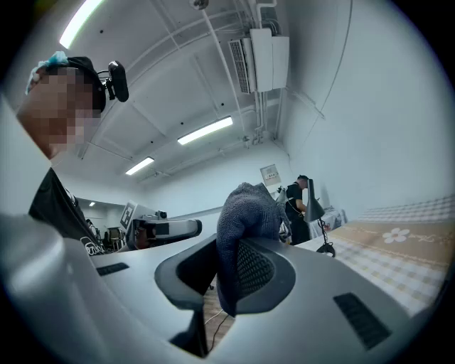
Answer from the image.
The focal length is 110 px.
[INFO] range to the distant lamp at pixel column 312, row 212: 1.7 ft
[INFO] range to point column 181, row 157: 11.1 ft
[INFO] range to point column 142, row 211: 0.6 ft
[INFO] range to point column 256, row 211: 0.3 ft
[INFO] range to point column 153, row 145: 8.8 ft
